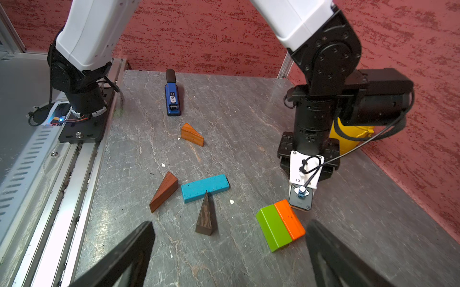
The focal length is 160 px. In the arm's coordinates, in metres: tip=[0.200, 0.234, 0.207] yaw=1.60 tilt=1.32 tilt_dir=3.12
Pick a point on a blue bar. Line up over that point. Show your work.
Blue bar: pixel (204, 187)
Going straight down, the gripper lands: below the image
Offset right in the image ≈ -0.010 m
Offset up in the image ≈ 0.139 m
Image right, in the arm's axes = (cos(yaw), sin(yaw)) = (cos(1.60), sin(1.60)) = (-0.029, 1.000)
Image up, in the arm's axes = (-sin(yaw), cos(yaw)) = (-1.000, -0.029)
Move = offset right · image right + offset up · image up = -0.010 · (-0.029, 1.000) + 0.139 · (-1.000, -0.029) = (-0.139, -0.014) m
Target = tip + move = (0.200, 0.234) + (-0.139, -0.014) = (0.061, 0.220) m
Length of the move = √((-0.139)² + (-0.014)²) = 0.140 m
Lined up before the move (within 0.02 m)? 0.140 ≥ 0.02, so no
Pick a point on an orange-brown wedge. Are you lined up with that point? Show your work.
Orange-brown wedge: pixel (192, 135)
Going straight down, the gripper lands: below the image
Offset right in the image ≈ -0.055 m
Offset up in the image ≈ 0.258 m
Image right, in the arm's axes = (cos(yaw), sin(yaw)) = (cos(1.60), sin(1.60)) = (-0.029, 1.000)
Image up, in the arm's axes = (-sin(yaw), cos(yaw)) = (-1.000, -0.029)
Move = offset right · image right + offset up · image up = -0.055 · (-0.029, 1.000) + 0.258 · (-1.000, -0.029) = (-0.256, -0.062) m
Target = tip + move = (0.200, 0.234) + (-0.256, -0.062) = (-0.056, 0.172) m
Length of the move = √((-0.256)² + (-0.062)²) = 0.263 m
Lined up (within 0.02 m)? 0.263 ≥ 0.02, so no
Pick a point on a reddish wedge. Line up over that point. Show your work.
Reddish wedge: pixel (163, 192)
Going straight down, the gripper lands: below the image
Offset right in the image ≈ -0.077 m
Offset up in the image ≈ 0.112 m
Image right, in the arm's axes = (cos(yaw), sin(yaw)) = (cos(1.60), sin(1.60)) = (-0.029, 1.000)
Image up, in the arm's axes = (-sin(yaw), cos(yaw)) = (-1.000, -0.029)
Move = offset right · image right + offset up · image up = -0.077 · (-0.029, 1.000) + 0.112 · (-1.000, -0.029) = (-0.110, -0.080) m
Target = tip + move = (0.200, 0.234) + (-0.110, -0.080) = (0.090, 0.154) m
Length of the move = √((-0.110)² + (-0.080)²) = 0.136 m
Lined up before the move (within 0.02 m)? 0.136 ≥ 0.02, so no
